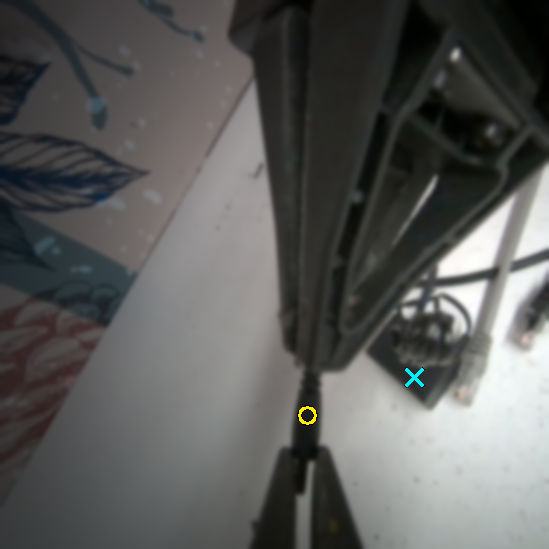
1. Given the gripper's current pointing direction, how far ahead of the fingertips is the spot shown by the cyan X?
approx. 10.1 centimeters
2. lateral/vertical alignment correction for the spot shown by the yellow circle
right: 0.2 centimeters, up: 1.4 centimeters
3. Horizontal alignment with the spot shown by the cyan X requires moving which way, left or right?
right
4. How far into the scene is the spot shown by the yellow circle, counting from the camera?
approx. 9.1 centimeters
